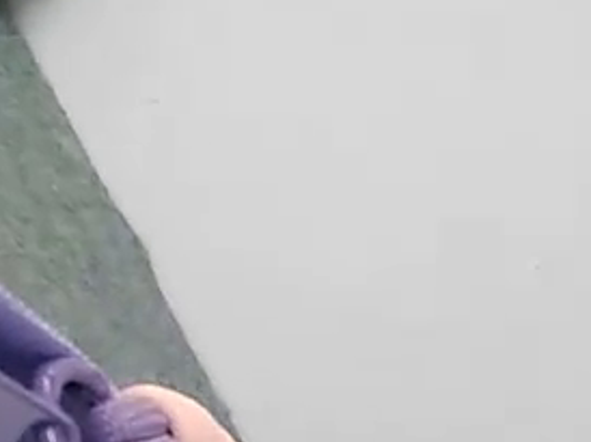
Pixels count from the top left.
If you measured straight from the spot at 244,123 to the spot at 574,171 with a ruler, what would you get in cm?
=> Roughly 17.2 centimetres in a straight line.
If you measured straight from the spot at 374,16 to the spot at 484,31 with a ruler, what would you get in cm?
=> Roughly 5.6 centimetres in a straight line.
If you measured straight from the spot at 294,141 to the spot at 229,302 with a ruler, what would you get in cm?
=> Roughly 9.4 centimetres in a straight line.
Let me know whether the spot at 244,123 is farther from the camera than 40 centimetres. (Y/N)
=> Y
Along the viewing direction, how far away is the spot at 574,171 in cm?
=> Around 44.4 centimetres.
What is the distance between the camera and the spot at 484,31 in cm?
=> I'd say 46.6 centimetres.
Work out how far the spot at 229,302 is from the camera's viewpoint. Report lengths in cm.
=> Its depth is about 53.1 centimetres.
